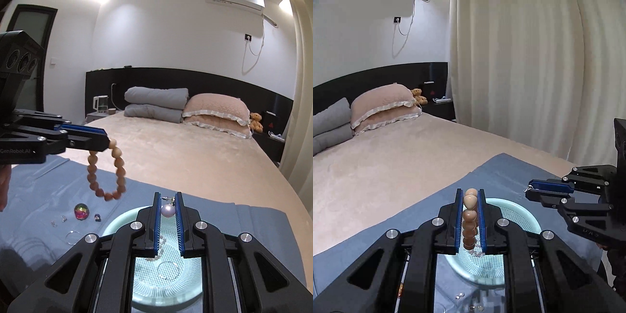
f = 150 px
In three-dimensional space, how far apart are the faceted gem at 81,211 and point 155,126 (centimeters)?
91.0 cm.
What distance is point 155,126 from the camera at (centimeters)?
113.6 cm.
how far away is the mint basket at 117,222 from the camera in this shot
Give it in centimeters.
25.2 cm.
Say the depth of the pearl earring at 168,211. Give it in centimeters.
10.8 cm.
